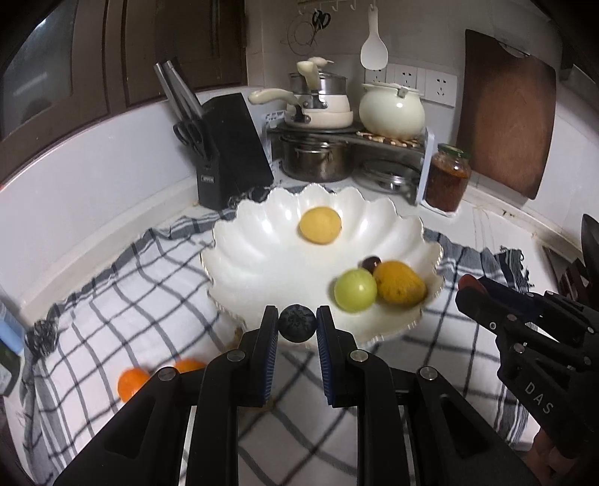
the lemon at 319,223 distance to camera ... 31.9 cm
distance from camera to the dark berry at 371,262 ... 28.6 cm
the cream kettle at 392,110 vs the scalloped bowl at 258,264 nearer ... The scalloped bowl
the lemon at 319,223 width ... 6.2 cm
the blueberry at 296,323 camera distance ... 11.8 cm
